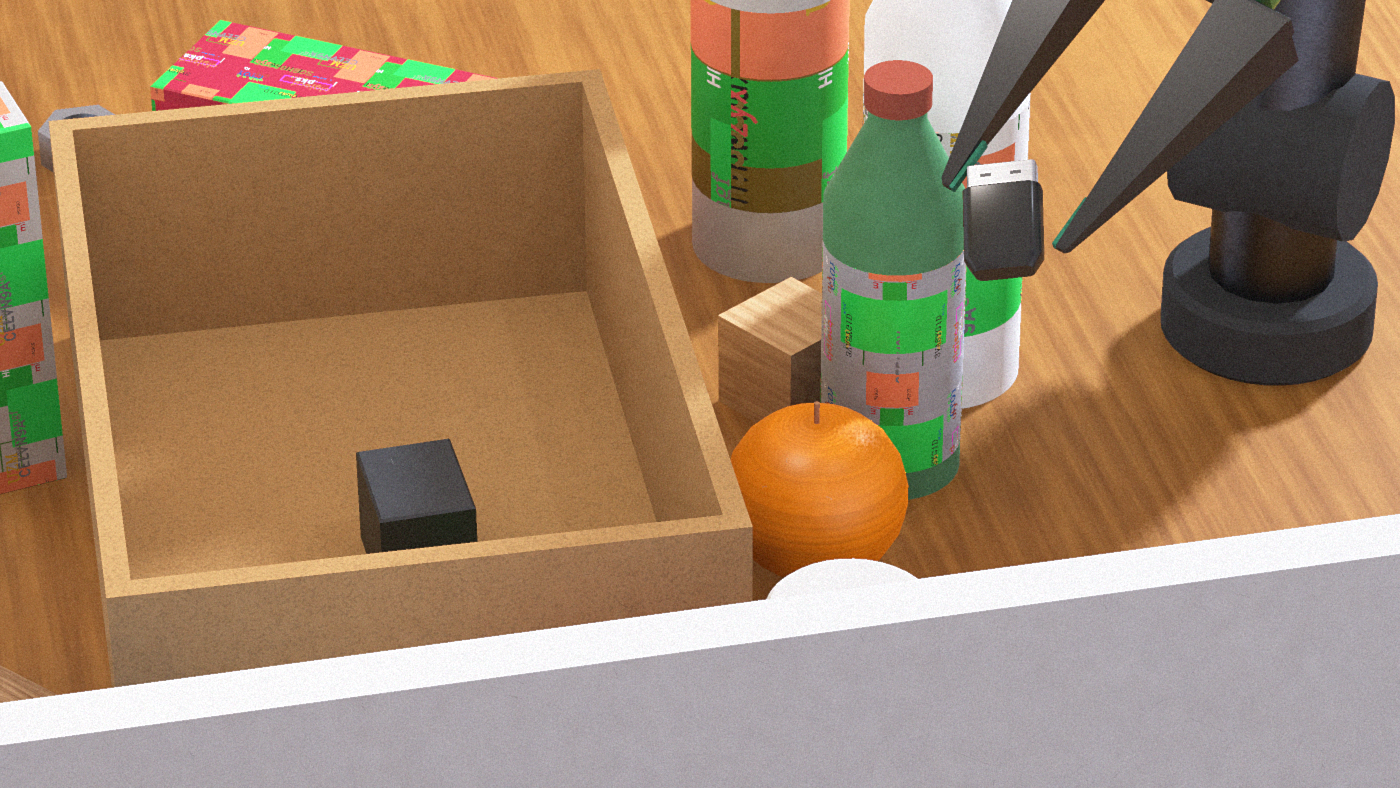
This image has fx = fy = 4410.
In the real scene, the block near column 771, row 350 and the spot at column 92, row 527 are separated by 0.32 m, point to point.
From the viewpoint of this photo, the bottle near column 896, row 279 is 1.94 m away.
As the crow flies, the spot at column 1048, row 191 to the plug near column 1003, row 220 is 0.50 m.
